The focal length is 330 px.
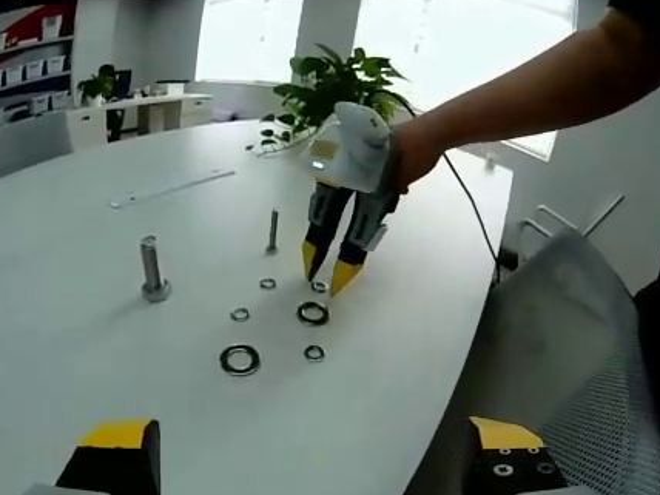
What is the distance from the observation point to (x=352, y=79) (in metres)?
0.891

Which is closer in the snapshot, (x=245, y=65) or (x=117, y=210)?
(x=117, y=210)

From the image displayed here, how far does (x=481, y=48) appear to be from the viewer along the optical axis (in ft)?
6.368

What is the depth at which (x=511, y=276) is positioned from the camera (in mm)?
437

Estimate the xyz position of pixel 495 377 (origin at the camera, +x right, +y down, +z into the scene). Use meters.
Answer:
(0.182, 0.133, 0.300)

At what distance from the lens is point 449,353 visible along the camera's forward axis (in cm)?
31.2

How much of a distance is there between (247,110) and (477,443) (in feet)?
12.091

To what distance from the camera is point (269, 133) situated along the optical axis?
0.898m

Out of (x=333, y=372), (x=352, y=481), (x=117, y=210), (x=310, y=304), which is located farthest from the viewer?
(x=117, y=210)

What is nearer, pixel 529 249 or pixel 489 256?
pixel 489 256

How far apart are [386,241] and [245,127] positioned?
3.357 ft

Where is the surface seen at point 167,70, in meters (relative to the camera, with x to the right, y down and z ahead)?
(-2.185, -2.572, 3.687)

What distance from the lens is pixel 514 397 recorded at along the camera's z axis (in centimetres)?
26.6

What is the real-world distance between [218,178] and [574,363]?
0.693 m

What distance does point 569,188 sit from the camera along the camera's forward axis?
74.58 inches

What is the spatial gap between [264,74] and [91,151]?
106.95 inches

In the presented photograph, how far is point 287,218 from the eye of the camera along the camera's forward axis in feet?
1.734

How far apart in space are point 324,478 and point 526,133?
35.5 cm

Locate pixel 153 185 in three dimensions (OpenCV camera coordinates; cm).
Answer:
(-35.3, -13.4, 58.5)

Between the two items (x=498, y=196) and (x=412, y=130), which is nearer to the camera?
(x=412, y=130)

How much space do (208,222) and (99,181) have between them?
0.363 m

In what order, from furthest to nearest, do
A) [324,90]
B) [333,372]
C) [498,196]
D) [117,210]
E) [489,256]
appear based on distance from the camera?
[498,196], [324,90], [489,256], [117,210], [333,372]

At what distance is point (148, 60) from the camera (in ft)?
12.440
